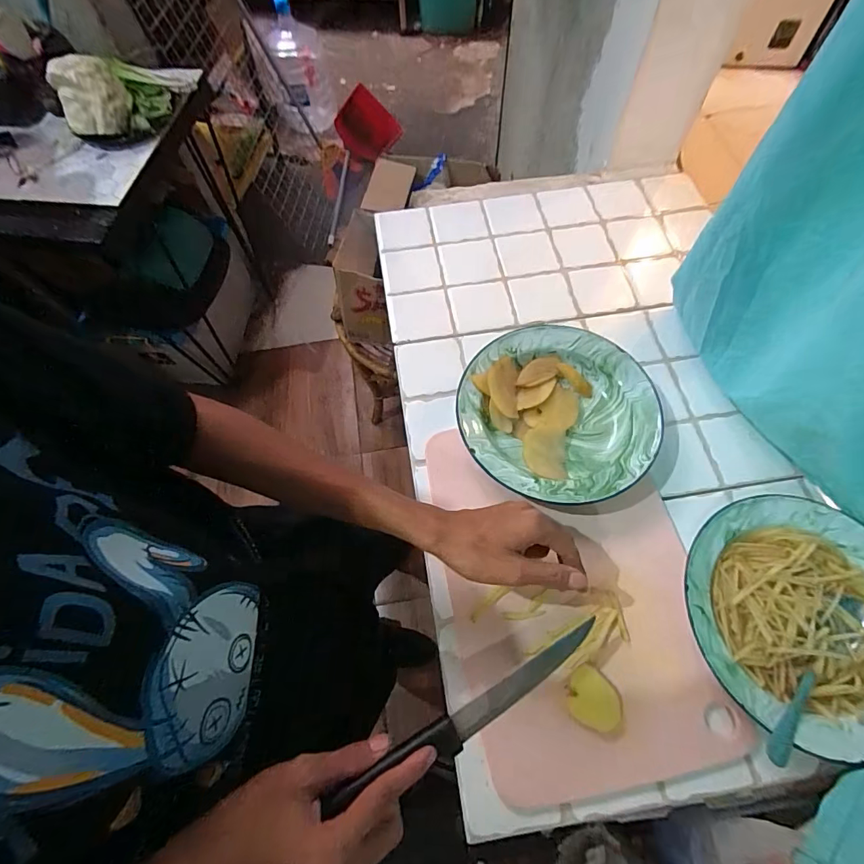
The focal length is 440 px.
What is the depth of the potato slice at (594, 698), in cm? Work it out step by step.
Edge pixels: (594, 666), (595, 732)
True size: about 5.9 cm
Size in the image = sqrt((595 - 594)^2 + (732 - 666)^2) = 66 px
Distance from the camera = focal length * true size / size in the image = 440 * 5.9 / 66 = 39.3 cm
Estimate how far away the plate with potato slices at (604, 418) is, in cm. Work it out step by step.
Edge pixels: (455, 414), (663, 414)
True size: about 23.5 cm
Size in the image = 663 - 455 = 208 px
Distance from the camera = focal length * true size / size in the image = 440 * 23.5 / 208 = 49.7 cm
